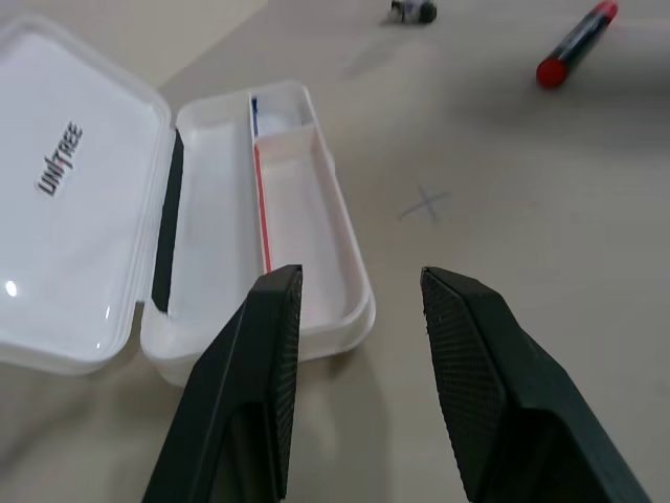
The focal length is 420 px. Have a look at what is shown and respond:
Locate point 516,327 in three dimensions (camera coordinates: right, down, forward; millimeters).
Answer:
(31, 13, 70)

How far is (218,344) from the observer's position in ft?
0.227

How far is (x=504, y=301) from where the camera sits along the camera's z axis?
0.249ft

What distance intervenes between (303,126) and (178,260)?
0.365ft

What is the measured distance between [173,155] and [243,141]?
0.046 metres

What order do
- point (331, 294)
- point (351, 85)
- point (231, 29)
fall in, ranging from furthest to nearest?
1. point (231, 29)
2. point (351, 85)
3. point (331, 294)

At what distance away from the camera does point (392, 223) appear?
200mm

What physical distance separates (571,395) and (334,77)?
297 millimetres

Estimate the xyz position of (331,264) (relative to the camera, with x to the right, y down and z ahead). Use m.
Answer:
(-0.001, 0.005, 0.188)

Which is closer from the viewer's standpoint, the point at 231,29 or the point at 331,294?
the point at 331,294

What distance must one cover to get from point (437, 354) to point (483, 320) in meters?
0.023

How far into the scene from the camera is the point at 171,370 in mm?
158

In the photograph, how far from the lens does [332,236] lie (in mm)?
201

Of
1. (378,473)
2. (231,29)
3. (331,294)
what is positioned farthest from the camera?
(231,29)

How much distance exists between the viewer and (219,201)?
22.8cm

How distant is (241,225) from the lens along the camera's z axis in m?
0.213

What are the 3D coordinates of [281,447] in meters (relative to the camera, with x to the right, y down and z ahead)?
(-0.009, 0.032, 0.067)

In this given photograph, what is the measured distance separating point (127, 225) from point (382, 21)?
0.311 meters

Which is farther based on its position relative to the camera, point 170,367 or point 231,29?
point 231,29

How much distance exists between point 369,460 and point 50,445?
0.396ft

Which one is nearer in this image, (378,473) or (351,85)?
(378,473)

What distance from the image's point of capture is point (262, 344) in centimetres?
6.8

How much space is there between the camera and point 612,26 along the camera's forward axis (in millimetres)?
316
